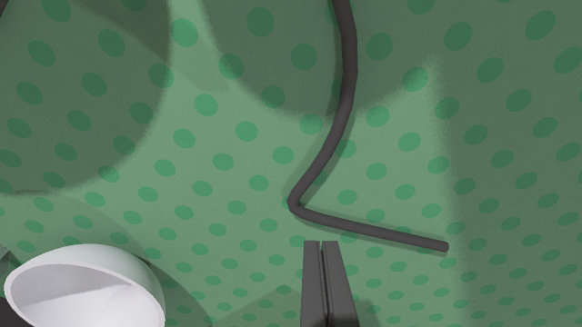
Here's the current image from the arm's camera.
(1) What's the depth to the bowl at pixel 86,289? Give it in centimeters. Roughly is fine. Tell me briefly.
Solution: The bowl at pixel 86,289 sits about 19 centimeters away.
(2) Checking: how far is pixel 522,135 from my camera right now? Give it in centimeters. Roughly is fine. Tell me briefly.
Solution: It's roughly 14 centimeters from the lens.
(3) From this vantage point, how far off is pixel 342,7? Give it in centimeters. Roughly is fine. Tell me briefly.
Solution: 10 centimeters or so.
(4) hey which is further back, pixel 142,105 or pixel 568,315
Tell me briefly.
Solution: I'd go with pixel 568,315.
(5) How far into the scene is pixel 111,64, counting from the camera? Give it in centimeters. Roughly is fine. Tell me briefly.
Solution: Somewhere near 12 centimeters.
